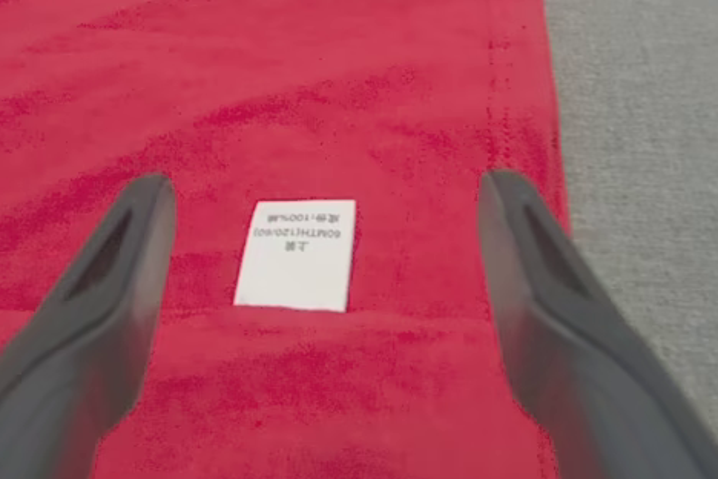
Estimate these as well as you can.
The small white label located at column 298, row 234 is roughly 26 mm across.
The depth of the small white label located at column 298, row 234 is 185 mm.
